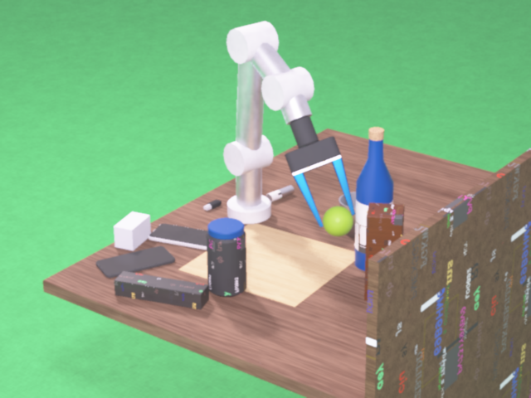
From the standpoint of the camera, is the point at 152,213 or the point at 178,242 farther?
the point at 152,213

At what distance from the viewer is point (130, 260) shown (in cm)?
280.0

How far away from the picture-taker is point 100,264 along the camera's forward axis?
2787 millimetres

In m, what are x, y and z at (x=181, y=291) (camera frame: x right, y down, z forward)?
(-0.165, 0.182, 2.623)

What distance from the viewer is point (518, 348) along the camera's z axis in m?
2.75

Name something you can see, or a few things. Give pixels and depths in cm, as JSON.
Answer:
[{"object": "block", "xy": [132, 230], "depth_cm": 283.9}]

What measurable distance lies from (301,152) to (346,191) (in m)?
0.12

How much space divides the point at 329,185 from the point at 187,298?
2.151 feet

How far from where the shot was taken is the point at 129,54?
6333 mm

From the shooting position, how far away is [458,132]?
540.8 centimetres

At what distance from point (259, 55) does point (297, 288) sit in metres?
0.50

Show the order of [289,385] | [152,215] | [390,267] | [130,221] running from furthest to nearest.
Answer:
[152,215]
[130,221]
[289,385]
[390,267]

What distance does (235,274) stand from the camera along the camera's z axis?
2.65 m

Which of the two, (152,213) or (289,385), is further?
(152,213)

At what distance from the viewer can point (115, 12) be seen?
6955mm

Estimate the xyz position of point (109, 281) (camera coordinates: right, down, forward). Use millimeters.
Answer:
(-318, 169, 2735)

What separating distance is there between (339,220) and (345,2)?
4.49 m

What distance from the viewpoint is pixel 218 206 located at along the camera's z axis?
3.05 m
